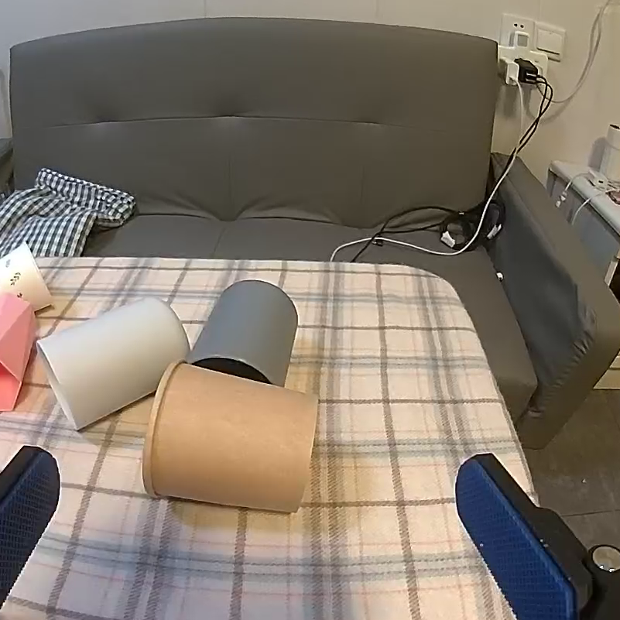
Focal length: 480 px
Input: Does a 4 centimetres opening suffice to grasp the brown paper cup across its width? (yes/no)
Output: no
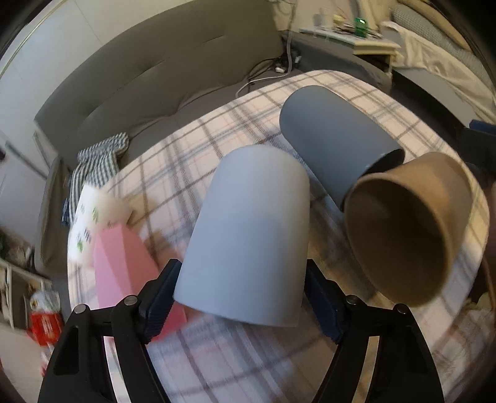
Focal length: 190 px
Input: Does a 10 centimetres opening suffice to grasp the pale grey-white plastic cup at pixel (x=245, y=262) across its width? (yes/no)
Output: yes
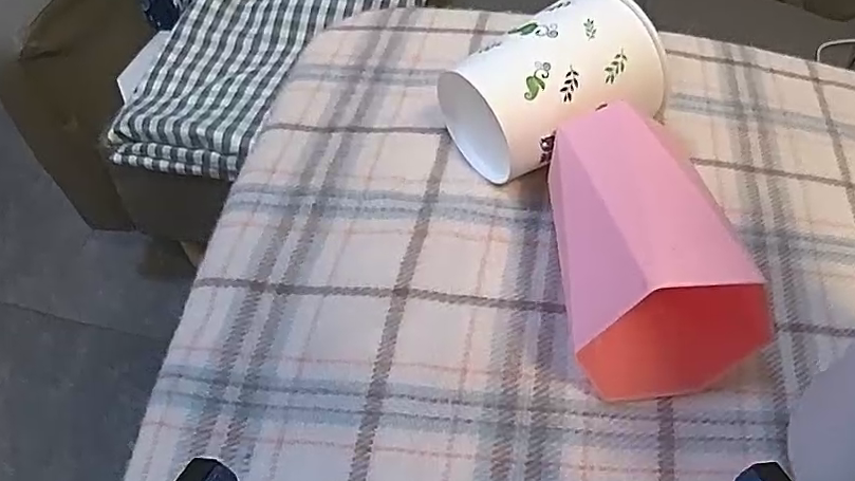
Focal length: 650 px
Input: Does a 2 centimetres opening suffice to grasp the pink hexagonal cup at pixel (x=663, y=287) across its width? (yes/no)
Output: no
